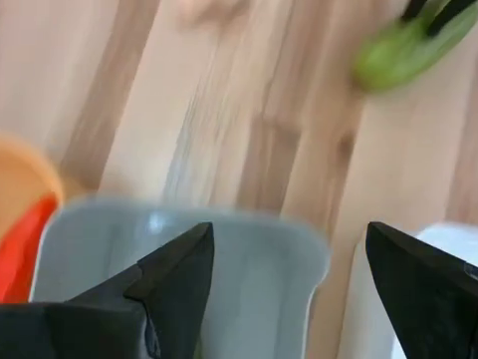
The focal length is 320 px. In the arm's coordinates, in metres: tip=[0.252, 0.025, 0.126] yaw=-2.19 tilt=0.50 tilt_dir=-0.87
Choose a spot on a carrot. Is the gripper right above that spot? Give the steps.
Carrot: pixel (8, 253)
Where the gripper would land: (252, 232)
Error right in the picture ≈ -0.153 m
Error up in the picture ≈ -0.012 m
Picture right, in the arm's axes = (cos(yaw), sin(yaw)) = (cos(-2.19), sin(-2.19)) = (-0.580, -0.814)
Picture up, in the arm's axes = (-sin(yaw), cos(yaw)) = (0.814, -0.580)
Move = error right · picture right + error up · picture up = -0.153 · (-0.580, -0.814) + (-0.012) · (0.814, -0.580) = (0.079, 0.132) m
New position = tip + move = (0.252, 0.025) + (0.079, 0.132) = (0.331, 0.157) m
Distance to move = √(0.079² + 0.132²) = 0.154 m
Lined up (within 0.02 m)? 0.154 ≥ 0.02, so no
